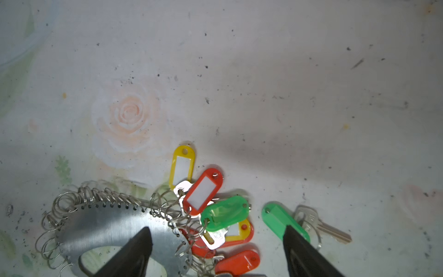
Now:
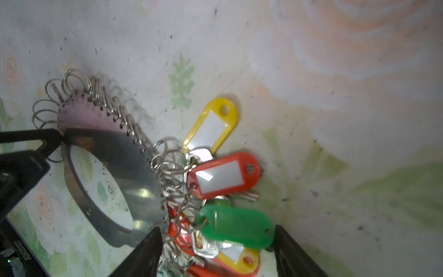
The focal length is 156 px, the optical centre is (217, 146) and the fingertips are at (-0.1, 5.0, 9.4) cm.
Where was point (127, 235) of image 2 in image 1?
out of view
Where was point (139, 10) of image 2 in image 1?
[27, 133]
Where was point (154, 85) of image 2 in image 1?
[47, 175]
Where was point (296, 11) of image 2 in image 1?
[105, 128]
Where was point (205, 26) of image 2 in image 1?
[68, 138]
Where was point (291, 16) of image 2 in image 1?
[104, 129]
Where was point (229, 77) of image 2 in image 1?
[87, 161]
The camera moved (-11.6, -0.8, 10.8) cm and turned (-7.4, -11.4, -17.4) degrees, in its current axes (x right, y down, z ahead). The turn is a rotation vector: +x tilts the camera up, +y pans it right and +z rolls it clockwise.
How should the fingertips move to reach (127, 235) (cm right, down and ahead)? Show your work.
In image 1: out of view, so can't triangulate
Estimated depth: about 15.2 cm
Right of the camera: about -8.8 cm
Down from the camera: about 8.1 cm
From the fingertips = (right, down, depth) - fingertips = (-8.8, 8.1, 15.2) - (-0.1, 5.0, 9.4) = (-8.7, 3.1, 5.8) cm
Would closing now pinch that exact spot? no
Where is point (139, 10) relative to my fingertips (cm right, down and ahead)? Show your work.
In image 1: (27, 133)
Lens distortion: small, but non-square pixels can throw off triangulation
Estimated depth: about 12.0 cm
Right of the camera: about -5.9 cm
Down from the camera: about -9.8 cm
From the fingertips = (right, down, depth) - fingertips = (-5.9, -9.8, 12.0) - (-0.1, 5.0, 9.4) = (-5.8, -14.8, 2.6) cm
Would closing now pinch that exact spot? no
